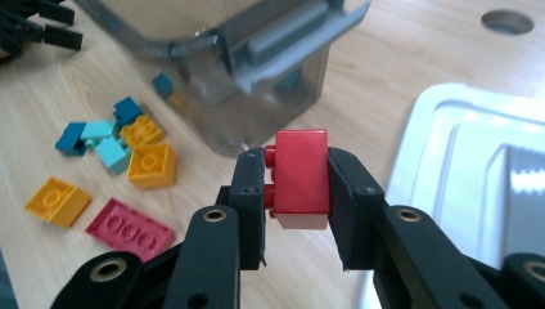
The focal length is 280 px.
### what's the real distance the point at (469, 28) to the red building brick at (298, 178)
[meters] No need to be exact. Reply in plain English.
approx 0.34 m

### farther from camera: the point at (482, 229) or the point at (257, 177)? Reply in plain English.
The more distant is the point at (482, 229).

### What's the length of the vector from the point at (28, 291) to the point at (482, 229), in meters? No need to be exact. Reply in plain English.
Straight line: 0.32 m.

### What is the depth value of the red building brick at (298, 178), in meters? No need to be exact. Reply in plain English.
Depth: 0.10 m.

